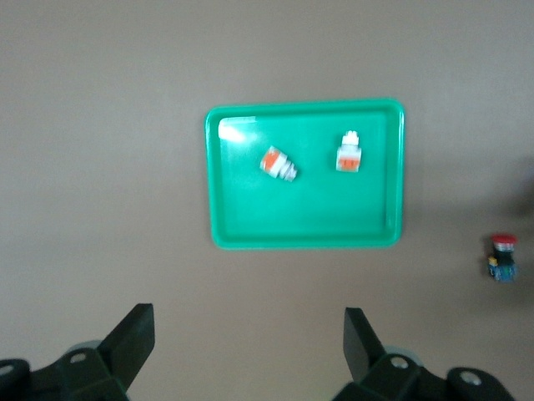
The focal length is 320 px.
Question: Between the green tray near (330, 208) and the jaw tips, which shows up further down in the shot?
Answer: The jaw tips.

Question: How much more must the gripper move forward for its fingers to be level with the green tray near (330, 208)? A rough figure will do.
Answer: Approximately 43 cm.

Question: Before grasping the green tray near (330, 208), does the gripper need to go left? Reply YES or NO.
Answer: NO

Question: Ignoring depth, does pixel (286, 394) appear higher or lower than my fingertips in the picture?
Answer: Lower.

